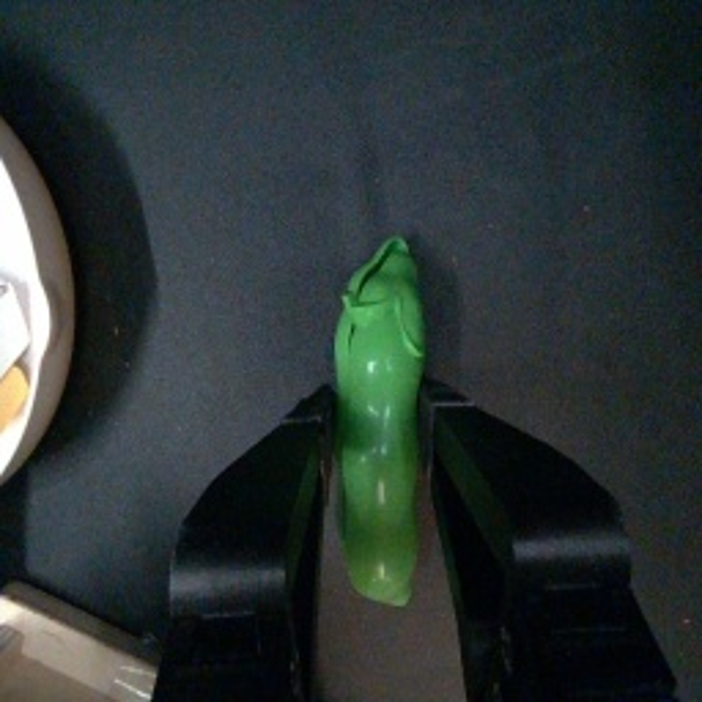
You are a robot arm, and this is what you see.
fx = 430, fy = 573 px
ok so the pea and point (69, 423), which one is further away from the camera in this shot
Point (69, 423)
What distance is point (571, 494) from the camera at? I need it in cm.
7.6cm
